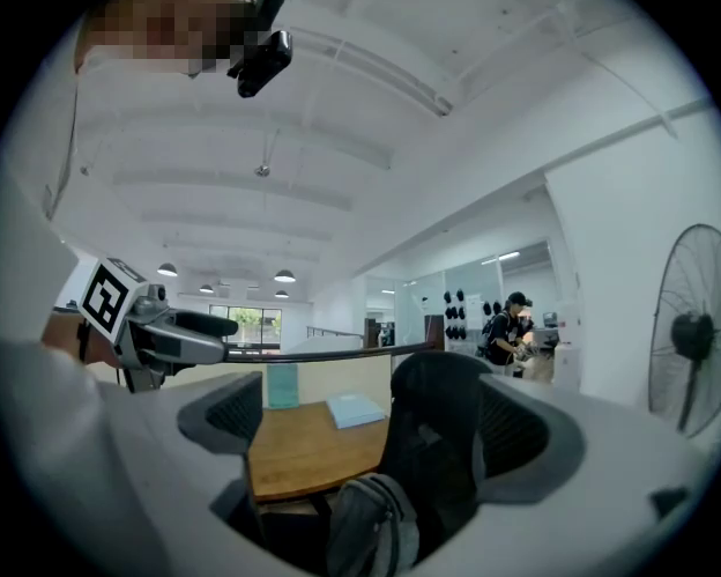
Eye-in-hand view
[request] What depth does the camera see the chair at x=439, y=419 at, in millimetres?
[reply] Looks like 297 mm.
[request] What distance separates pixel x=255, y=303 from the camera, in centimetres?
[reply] Looks like 591.0 cm.
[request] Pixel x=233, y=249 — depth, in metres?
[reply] Approximately 4.759 m.
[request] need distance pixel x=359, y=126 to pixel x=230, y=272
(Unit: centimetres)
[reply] The distance is about 648.0 cm.
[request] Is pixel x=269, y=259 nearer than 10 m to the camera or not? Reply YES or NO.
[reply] YES
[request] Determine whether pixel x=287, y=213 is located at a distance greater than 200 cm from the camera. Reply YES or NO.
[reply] YES
